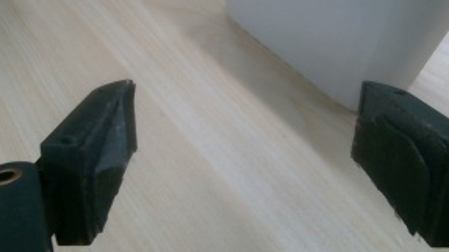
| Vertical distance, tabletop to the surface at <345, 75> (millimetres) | 31 |
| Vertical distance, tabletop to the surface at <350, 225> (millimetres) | 0 |
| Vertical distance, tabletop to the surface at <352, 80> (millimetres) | 31 |
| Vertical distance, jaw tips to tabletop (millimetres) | 94 |
